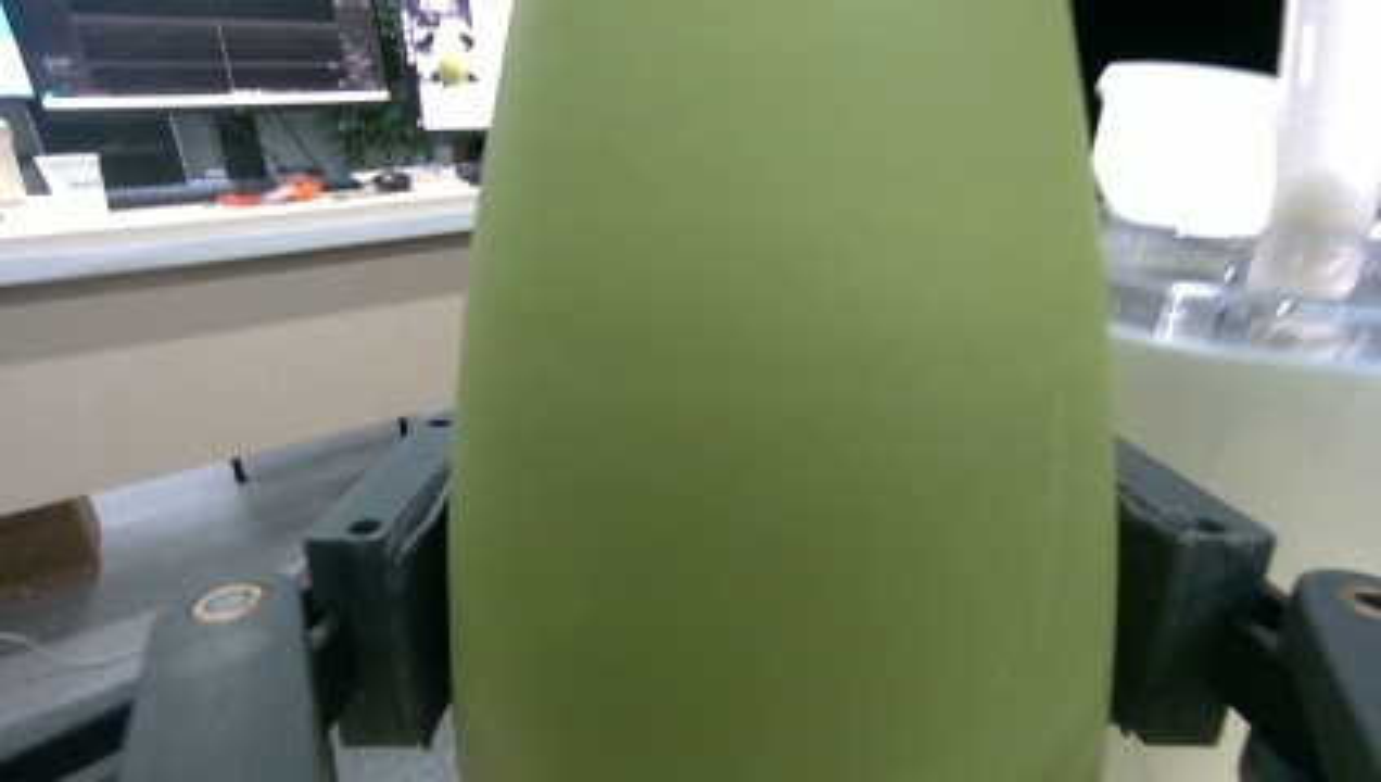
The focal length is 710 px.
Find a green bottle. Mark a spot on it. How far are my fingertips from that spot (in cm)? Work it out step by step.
Where the fingertips would meet: at (750, 438), depth ≈ 11.4 cm
Green bottle: at (783, 529), depth ≈ 5.6 cm
Ahead = object depth − fingertip depth = 5.6 − 11.4 = -5.8 cm
Right of the fingertips ≈ -0.2 cm
Down from the fingertips ≈ 0.3 cm
Total distance = √(ahead² + right² + down²) = √((-5.8)² + (-0.2)² + 0.3²) = 5.8 cm
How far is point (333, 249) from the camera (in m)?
1.22
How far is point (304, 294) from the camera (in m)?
1.22
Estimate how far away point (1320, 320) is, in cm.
10.3
